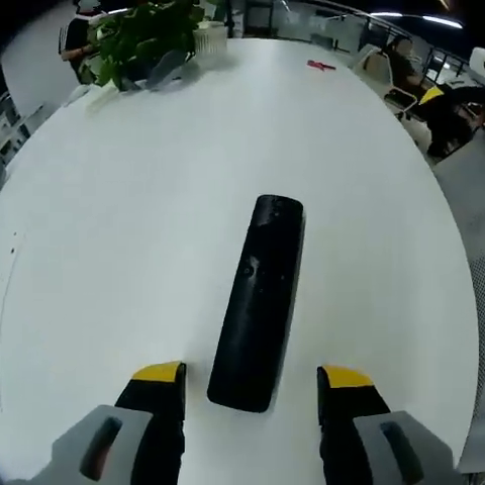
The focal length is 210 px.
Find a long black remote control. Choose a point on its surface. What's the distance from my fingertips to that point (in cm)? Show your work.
Where the fingertips would meet: pixel (248, 340), depth ≈ 12.4 cm
Long black remote control: pixel (250, 351), depth ≈ 12.0 cm
Forward = object depth - fingertip depth = 12.0 - 12.4 = -0.4 cm
Right of the fingertips ≈ 0.1 cm
Down from the fingertips ≈ 0.5 cm
Distance = √(forward² + right² + down²) = √((-0.4)² + 0.1² + 0.5²) = 0.6 cm
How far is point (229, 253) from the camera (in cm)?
15.8
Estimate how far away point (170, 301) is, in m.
0.142
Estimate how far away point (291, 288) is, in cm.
14.1
